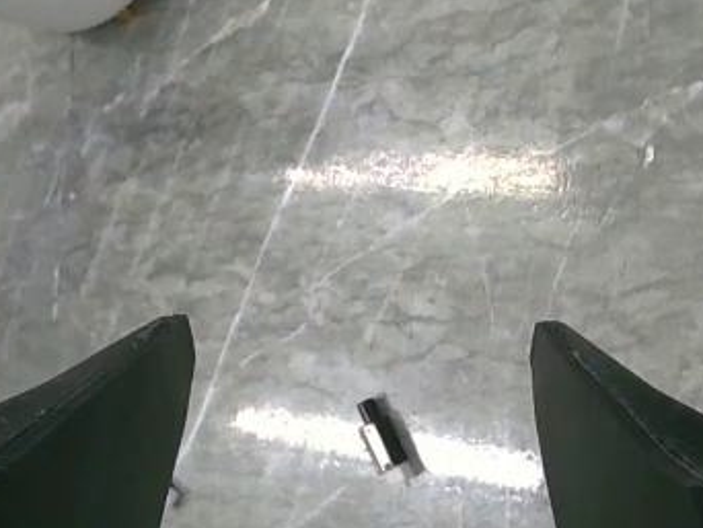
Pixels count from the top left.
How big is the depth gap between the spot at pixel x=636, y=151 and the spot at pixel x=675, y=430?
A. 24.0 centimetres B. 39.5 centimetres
A. 24.0 centimetres
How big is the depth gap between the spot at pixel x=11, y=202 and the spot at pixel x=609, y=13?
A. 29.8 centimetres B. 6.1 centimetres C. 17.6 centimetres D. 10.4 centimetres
C. 17.6 centimetres
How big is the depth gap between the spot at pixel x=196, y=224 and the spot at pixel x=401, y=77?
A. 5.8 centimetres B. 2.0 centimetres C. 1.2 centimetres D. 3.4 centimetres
A. 5.8 centimetres
